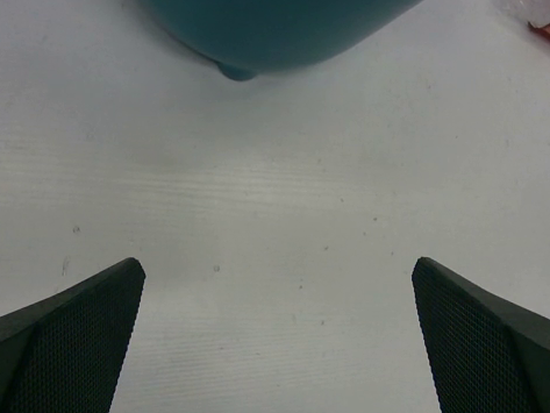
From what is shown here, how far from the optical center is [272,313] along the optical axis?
328mm

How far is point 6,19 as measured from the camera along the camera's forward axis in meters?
0.290

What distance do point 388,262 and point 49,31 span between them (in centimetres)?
29.4

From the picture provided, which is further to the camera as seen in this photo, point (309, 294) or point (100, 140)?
point (309, 294)

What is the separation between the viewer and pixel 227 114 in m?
0.333

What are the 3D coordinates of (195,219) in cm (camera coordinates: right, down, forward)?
(-5.4, 0.9, 31.7)

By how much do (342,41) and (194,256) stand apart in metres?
0.168

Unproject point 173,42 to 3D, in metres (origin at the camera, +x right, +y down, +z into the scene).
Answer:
(-0.071, -0.116, 0.324)

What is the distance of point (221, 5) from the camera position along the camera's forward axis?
0.228m

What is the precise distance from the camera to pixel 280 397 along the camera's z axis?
0.324m

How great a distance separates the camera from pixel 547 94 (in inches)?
17.85

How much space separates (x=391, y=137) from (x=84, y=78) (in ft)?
0.779

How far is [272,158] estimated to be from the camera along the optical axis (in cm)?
34.1

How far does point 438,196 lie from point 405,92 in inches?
3.74

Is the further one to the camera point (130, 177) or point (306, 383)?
point (306, 383)

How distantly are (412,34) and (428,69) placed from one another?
34 millimetres

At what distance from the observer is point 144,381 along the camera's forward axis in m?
0.294

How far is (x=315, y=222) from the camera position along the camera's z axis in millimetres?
348

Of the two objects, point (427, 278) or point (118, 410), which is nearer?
point (427, 278)

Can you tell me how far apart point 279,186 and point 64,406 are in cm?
25.0

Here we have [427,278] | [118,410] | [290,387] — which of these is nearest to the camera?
[427,278]

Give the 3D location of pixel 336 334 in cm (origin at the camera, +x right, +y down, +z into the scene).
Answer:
(4.7, 9.8, 34.4)

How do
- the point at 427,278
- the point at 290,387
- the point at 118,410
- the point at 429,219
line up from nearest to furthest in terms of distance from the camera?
the point at 427,278 → the point at 118,410 → the point at 290,387 → the point at 429,219
